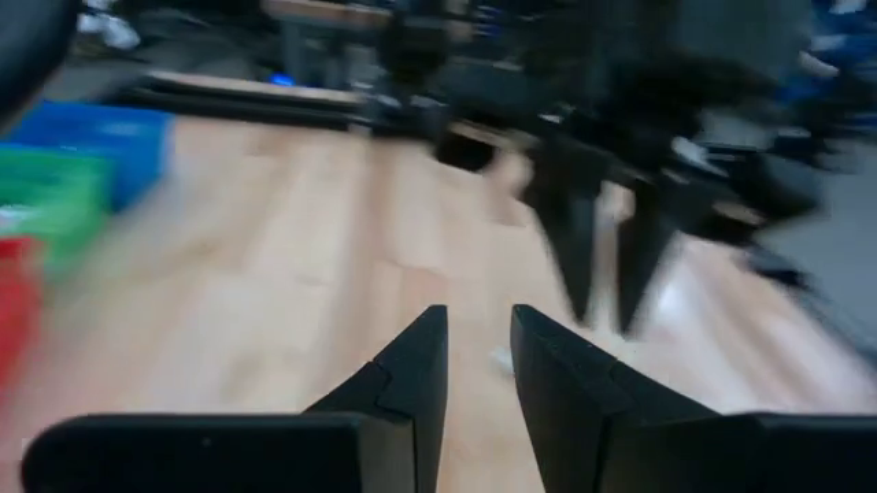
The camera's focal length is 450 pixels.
Along the tool axis, the red plastic bin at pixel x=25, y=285 sits beyond the tool tip by 12.1 cm.
Laterally, the red plastic bin lies away from the gripper tips by 23.8 cm left.
